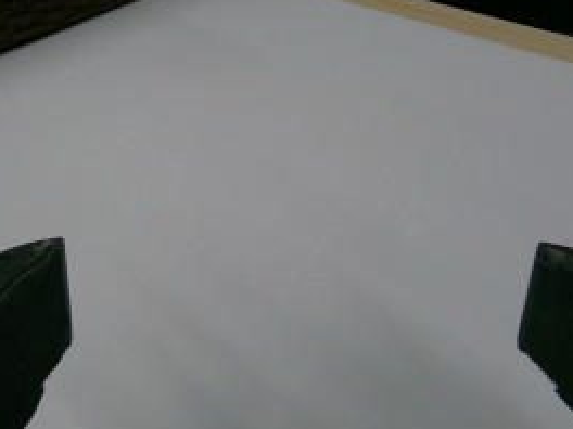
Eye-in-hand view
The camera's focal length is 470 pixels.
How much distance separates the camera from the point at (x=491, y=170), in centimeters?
27.9 cm.
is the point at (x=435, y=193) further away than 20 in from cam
No.
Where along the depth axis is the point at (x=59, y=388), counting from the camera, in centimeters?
18.3 cm.
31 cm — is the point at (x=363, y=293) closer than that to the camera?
Yes.
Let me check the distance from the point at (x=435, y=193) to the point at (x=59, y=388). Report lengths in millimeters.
208 mm.
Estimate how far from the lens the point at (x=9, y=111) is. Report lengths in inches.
12.7 in.
